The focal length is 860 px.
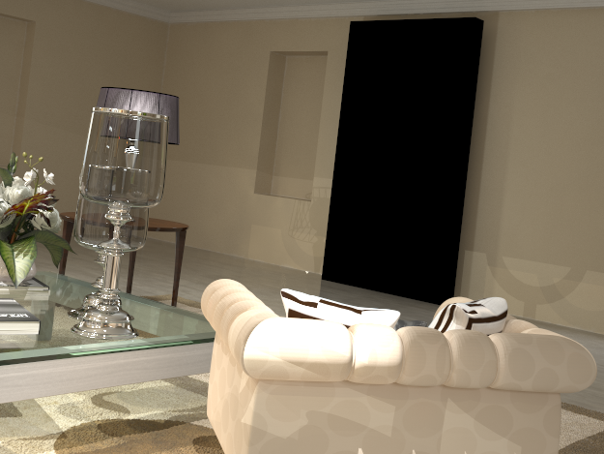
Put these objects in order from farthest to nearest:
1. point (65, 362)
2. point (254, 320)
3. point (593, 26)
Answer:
point (593, 26)
point (65, 362)
point (254, 320)

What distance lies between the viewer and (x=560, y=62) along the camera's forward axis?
19.9 feet

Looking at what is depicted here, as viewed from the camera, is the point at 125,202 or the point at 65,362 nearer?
the point at 65,362

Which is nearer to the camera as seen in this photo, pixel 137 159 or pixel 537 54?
pixel 137 159

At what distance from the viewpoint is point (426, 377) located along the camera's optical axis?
1.92 metres

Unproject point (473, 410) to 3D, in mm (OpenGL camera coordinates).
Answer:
(393, -419, -2001)

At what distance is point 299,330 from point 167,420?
1.18m

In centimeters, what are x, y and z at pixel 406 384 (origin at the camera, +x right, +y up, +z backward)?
(23, -35, -194)

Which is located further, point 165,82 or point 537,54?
point 165,82

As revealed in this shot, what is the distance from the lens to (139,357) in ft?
8.43

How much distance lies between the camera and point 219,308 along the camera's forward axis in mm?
2135

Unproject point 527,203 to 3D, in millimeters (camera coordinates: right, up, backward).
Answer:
(1639, 170, -6215)

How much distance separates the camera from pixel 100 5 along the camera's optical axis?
8164 mm

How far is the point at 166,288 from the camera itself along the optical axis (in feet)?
18.7

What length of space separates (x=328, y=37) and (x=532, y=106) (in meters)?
2.08

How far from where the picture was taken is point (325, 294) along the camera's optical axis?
20.5ft

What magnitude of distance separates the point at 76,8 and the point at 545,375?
7.00 meters

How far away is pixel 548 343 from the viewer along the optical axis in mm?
2008

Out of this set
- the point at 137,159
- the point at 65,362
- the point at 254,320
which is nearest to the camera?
the point at 254,320

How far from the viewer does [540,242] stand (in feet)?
20.2

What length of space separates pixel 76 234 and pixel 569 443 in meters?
1.87

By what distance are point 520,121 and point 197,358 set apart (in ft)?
13.7

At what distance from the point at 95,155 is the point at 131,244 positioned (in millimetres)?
403
